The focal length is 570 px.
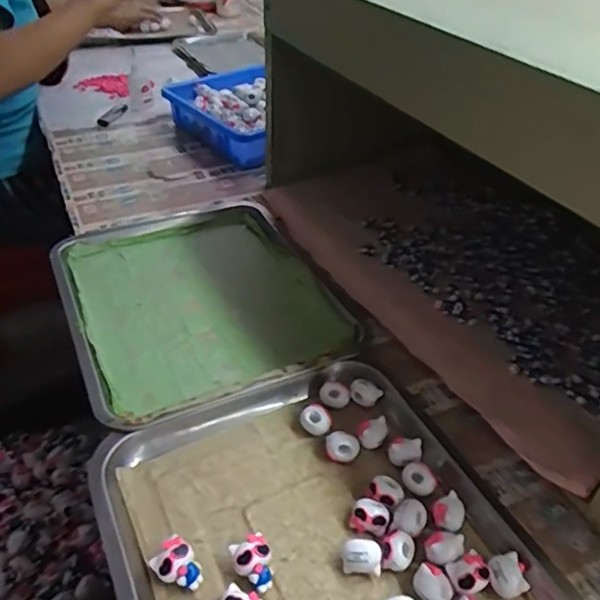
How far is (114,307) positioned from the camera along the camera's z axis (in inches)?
22.90

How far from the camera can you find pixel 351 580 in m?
0.378

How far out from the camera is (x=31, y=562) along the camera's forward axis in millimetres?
560

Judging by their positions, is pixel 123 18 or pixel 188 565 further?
pixel 123 18

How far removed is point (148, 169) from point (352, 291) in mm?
423

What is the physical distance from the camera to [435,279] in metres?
0.611

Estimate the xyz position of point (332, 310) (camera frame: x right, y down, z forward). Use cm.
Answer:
(3.3, 1.1, 57.3)

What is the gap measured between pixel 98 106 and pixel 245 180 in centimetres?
42.0

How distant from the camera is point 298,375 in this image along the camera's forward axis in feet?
1.629

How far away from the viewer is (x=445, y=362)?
529 millimetres

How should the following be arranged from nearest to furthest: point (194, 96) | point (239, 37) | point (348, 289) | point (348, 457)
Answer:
point (348, 457) → point (348, 289) → point (194, 96) → point (239, 37)

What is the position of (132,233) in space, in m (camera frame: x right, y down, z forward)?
(-0.206, -0.082, 0.700)

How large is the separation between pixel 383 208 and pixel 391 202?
0.061 ft

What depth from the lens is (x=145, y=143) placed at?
3.145 ft

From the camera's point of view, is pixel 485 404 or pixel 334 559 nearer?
pixel 334 559

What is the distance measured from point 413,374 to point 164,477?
23.5cm

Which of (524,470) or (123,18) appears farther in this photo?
(123,18)

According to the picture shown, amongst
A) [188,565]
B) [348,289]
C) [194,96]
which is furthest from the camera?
[194,96]

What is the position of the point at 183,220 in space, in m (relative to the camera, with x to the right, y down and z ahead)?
(-0.149, -0.102, 0.728)

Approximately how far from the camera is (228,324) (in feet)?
1.875

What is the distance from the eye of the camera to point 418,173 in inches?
30.89

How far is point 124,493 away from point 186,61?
1073mm

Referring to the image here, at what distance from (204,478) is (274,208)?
39.5 centimetres
